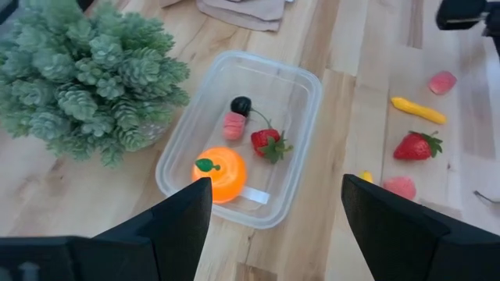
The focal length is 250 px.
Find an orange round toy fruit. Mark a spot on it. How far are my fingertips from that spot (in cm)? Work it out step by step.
Where the fingertips would meet: pixel (275, 187), depth ≈ 11.0 cm
Orange round toy fruit: pixel (219, 165), depth ≈ 23.3 cm
Ahead = object depth - fingertip depth = 23.3 - 11.0 = 12.3 cm
Right of the fingertips ≈ -4.0 cm
Down from the fingertips ≈ 0.1 cm
Distance = √(ahead² + right² + down²) = √(12.3² + (-4.0)² + 0.1²) = 12.9 cm
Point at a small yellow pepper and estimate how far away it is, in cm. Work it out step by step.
Pixel: (401, 104)
Edges: (392, 100), (446, 120)
Size in pixels = √((446 - 392)² + (120 - 100)²) = 58 px
Real size ≈ 6.9 cm
Depth = focal length · real size / size in pixels = 250 · 6.9 / 58 = 29.7 cm
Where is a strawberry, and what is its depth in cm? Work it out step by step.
Pixel: (419, 147)
Edges: (417, 133), (417, 159)
Size in pixels = 159 - 133 = 26 px
Real size ≈ 2.9 cm
Depth = focal length · real size / size in pixels = 250 · 2.9 / 26 = 27.9 cm
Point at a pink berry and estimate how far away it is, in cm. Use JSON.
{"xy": [400, 184], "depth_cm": 26.0}
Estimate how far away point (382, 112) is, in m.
0.320
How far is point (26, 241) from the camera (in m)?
0.035
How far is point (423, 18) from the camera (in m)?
0.393
